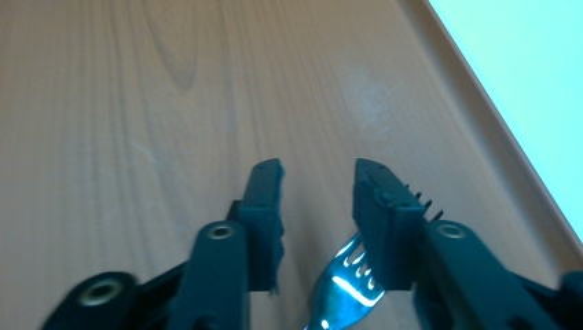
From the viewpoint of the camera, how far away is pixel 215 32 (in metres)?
0.185

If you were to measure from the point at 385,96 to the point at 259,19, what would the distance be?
94 mm

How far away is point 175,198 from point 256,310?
2.48 inches

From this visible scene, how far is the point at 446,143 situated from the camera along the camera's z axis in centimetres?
15.5

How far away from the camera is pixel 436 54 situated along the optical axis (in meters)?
0.174

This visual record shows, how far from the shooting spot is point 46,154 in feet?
0.494

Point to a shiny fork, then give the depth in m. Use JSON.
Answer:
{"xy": [344, 279], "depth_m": 0.101}

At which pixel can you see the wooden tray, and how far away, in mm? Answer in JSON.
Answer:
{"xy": [139, 103], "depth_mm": 163}

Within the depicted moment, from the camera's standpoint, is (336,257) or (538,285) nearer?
(538,285)

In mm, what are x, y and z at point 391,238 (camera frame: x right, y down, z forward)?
(25, 19, 76)

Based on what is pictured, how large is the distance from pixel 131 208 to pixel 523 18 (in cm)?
26.1

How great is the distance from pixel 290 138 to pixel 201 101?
54 millimetres

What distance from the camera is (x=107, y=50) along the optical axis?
17.8 cm

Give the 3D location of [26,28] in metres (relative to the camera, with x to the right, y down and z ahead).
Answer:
(-0.164, -0.085, 0.184)

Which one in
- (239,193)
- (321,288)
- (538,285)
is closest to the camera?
(538,285)

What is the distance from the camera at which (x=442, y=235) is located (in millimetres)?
67

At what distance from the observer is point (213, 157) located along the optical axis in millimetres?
151

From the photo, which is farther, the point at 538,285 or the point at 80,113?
the point at 80,113

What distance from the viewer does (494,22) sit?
0.632 ft
